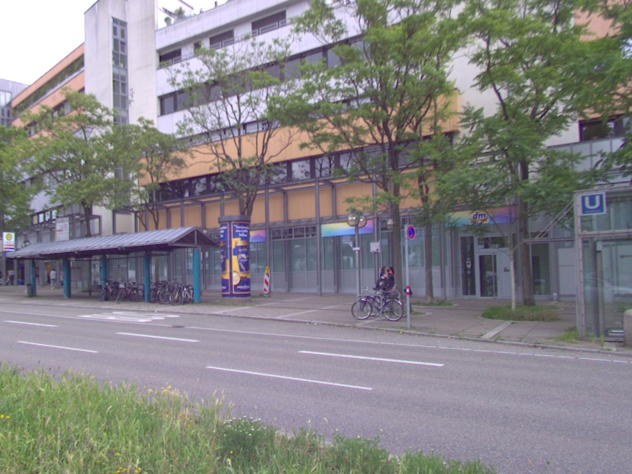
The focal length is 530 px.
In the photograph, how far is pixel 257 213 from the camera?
3486cm

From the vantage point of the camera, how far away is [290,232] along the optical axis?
34151 millimetres

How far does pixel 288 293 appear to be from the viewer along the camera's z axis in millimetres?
33175

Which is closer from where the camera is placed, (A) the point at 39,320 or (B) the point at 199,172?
(A) the point at 39,320

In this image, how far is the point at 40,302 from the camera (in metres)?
28.2

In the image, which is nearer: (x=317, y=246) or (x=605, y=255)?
(x=605, y=255)

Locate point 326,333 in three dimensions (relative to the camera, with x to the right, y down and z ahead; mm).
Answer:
(276, 2760, 15674)

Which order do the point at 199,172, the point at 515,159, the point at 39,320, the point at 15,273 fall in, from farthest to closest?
the point at 15,273 → the point at 199,172 → the point at 515,159 → the point at 39,320

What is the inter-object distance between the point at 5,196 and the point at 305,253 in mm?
22098

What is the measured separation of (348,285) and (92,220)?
75.8ft

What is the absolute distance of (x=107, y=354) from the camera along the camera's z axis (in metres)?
10.1

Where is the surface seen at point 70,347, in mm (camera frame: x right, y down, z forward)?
(-5491, 2412, 11108)

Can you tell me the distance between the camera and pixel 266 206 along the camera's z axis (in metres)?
31.7

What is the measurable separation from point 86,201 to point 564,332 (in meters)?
24.7

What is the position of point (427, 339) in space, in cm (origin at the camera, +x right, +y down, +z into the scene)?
(284, 261, 1421)

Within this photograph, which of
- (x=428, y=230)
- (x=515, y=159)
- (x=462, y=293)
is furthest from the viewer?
(x=462, y=293)

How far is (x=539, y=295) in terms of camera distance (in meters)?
27.5

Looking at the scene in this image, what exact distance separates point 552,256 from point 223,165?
17337 mm

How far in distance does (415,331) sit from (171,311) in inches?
448

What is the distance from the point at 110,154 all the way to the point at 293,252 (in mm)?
13723

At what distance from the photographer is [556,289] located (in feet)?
88.3

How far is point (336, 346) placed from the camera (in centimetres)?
1278
